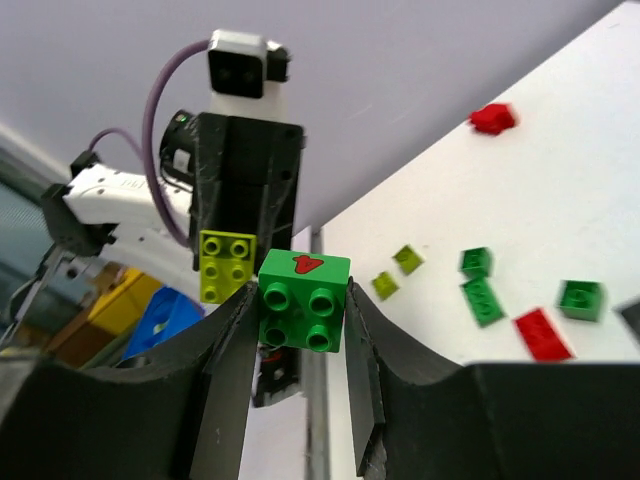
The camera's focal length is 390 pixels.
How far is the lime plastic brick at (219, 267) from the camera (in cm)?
24.0
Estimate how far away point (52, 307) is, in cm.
426.1
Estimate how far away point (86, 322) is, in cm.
398.3
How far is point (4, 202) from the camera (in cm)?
328.6
